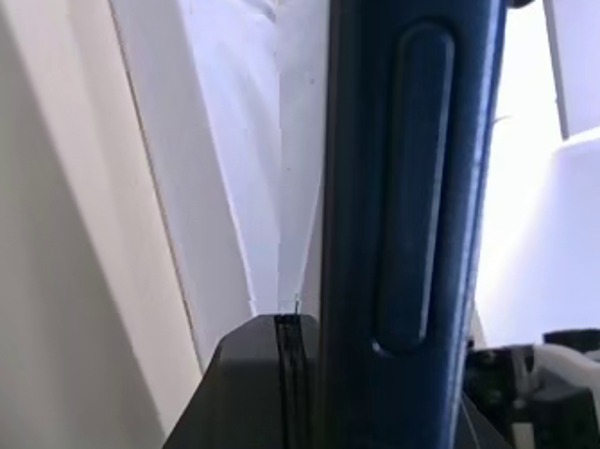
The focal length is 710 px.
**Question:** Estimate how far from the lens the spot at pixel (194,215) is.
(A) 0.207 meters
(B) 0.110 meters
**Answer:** A

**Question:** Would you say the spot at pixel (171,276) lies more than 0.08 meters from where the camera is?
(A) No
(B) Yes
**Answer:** B

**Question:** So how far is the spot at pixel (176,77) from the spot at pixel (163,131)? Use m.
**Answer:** 0.016 meters

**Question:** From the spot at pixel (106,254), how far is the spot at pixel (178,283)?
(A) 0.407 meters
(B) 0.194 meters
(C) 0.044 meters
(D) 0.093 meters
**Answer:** C

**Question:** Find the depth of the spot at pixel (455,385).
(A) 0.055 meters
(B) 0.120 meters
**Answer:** A

